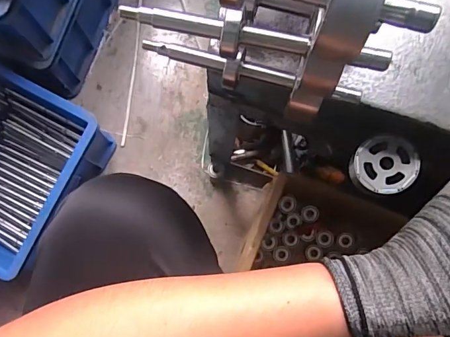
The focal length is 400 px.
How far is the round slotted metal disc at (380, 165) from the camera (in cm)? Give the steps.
Opposite edges: (348, 165), (420, 165)
Actual size ≈ 6.2 cm
Size in the image = 420 − 348 = 72 px
Distance = focal length × actual size ÷ size in the image = 400 × 6.2 ÷ 72 = 34.4 cm
